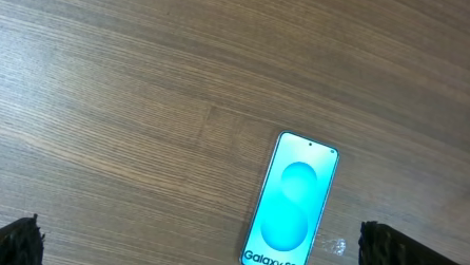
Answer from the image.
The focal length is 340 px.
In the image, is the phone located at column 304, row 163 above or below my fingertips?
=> above
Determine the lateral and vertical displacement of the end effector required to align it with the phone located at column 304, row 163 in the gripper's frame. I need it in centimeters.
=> 10cm right; 13cm down
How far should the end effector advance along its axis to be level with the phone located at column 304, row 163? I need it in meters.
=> 0.23m
